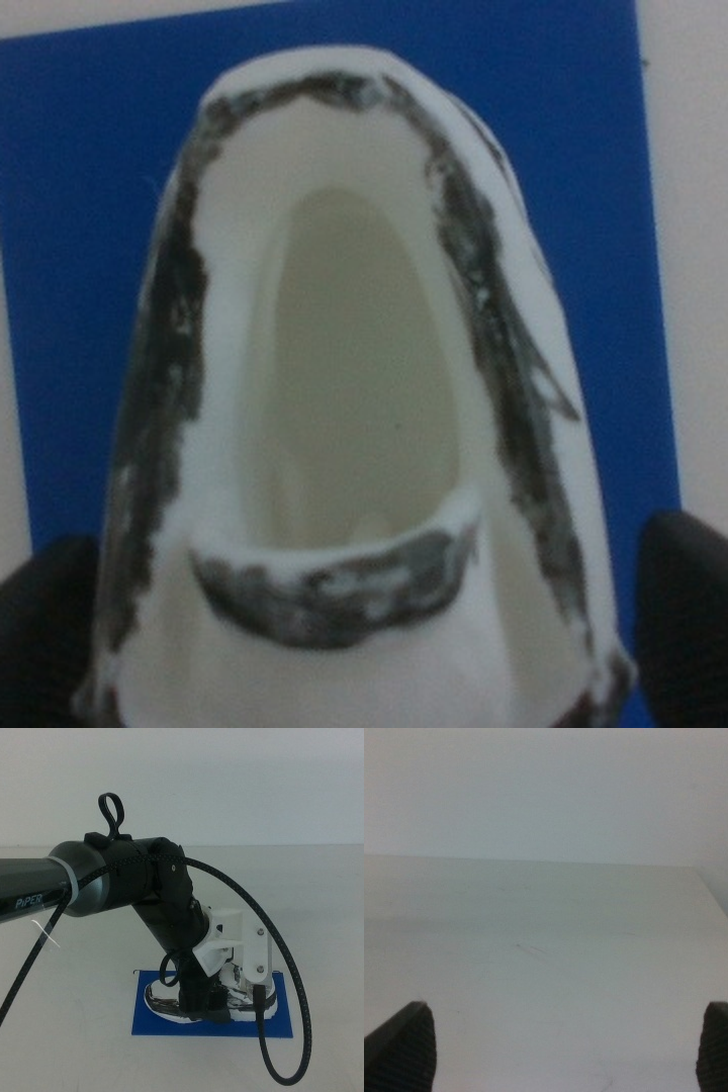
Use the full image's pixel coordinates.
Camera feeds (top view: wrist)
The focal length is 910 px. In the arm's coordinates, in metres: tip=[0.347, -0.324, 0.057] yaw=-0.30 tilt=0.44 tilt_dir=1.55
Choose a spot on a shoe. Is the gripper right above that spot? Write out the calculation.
Shoe: pixel (345, 384)
Where the gripper would land: (373, 603)
Offset right in the picture: about -0.002 m
Offset up in the picture: about 0.028 m
Picture right, in the arm's axes = (cos(yaw), sin(yaw)) = (cos(-0.30), sin(-0.30)) = (0.955, -0.296)
Picture up, in the arm's axes = (-sin(yaw), cos(yaw)) = (0.296, 0.955)
Move = offset right * picture right + offset up * picture up = -0.002 * (0.955, -0.296) + 0.028 * (0.296, 0.955) = (0.006, 0.027) m
Goal = tip + move = (0.347, -0.324) + (0.006, 0.027) = (0.353, -0.297) m
Distance to move = sqrt(0.006^2 + 0.027^2) = 0.028 m
Lined up (within 0.02 m)? 0.028 >= 0.02, so no
